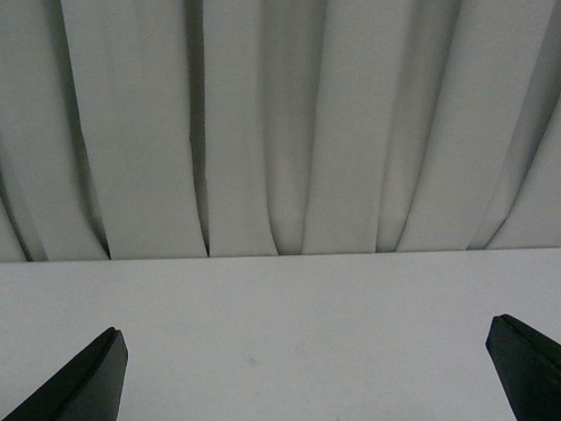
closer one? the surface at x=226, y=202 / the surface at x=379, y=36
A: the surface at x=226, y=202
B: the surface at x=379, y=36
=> B
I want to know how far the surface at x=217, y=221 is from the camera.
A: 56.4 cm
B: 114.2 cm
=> A
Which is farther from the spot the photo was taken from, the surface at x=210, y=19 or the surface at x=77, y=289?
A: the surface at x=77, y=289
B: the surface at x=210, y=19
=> A
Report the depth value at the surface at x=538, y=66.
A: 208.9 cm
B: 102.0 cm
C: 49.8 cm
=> C
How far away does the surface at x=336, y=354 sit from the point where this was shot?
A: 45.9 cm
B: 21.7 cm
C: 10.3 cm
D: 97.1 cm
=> A
